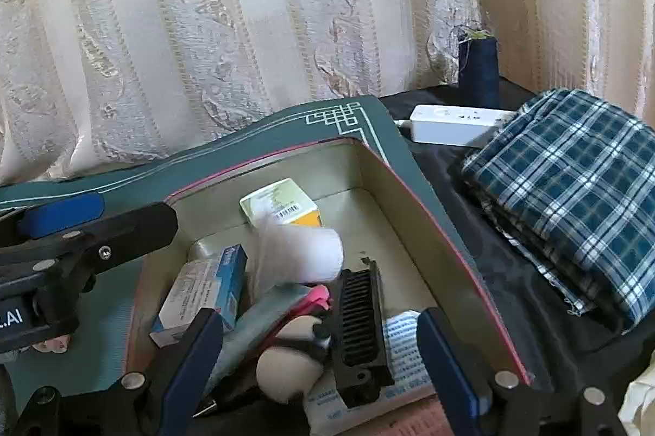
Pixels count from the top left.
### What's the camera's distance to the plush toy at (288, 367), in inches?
6 in.

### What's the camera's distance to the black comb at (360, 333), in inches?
6 in.

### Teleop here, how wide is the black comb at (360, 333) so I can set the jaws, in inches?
1 in.

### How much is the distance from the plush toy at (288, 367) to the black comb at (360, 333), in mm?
40 mm.

